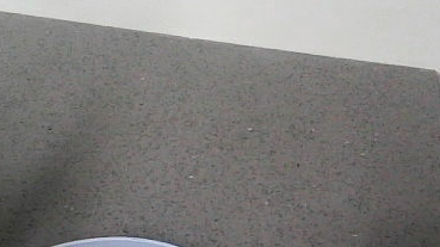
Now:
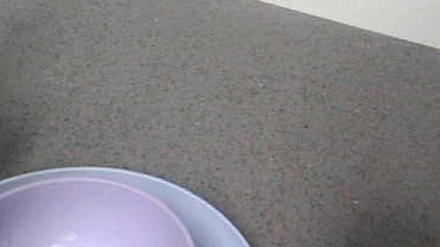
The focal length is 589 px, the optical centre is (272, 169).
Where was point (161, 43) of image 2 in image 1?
[149, 101]
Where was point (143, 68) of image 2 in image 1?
[134, 128]
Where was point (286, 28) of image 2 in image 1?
[269, 68]
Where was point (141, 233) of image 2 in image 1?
out of view
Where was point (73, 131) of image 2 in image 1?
[71, 202]
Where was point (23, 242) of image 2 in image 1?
out of view
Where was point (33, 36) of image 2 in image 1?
[25, 111]
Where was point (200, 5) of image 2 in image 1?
[183, 57]
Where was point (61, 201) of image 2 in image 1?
out of view
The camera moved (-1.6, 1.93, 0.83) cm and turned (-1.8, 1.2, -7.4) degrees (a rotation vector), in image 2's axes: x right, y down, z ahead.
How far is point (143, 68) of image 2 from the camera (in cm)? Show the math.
In image 1: (134, 128)
Lens distortion: small
With the camera's turn undone = (134, 128) rotated by (1.8, -1.2, 7.4) degrees = (128, 91)
Parallax in y = 91 − 68 = 23 px
Pixels from centre = 91 − 169 = -78 px
Depth = (focal length × move down − pixels from centre × move ahead) / parallax = (589 × 1.93 − (-78) × 0.83) / 23 = (1136.77 − (-64.74)) / 23 = 1201.51 / 23 = 52.2 cm
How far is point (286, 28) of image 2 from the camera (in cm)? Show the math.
In image 1: (269, 68)
Lens distortion: small
With the camera's turn undone = (269, 68) rotated by (1.8, -1.2, 7.4) degrees = (271, 49)
Parallax in y = 49 − 28 = 21 px
Pixels from centre = 49 − 169 = -120 px
Depth = (focal length × move down − pixels from centre × move ahead) / parallax = (589 × 1.93 − (-120) × 0.83) / 21 = (1136.77 − (-99.6)) / 21 = 1236.37 / 21 = 58.9 cm
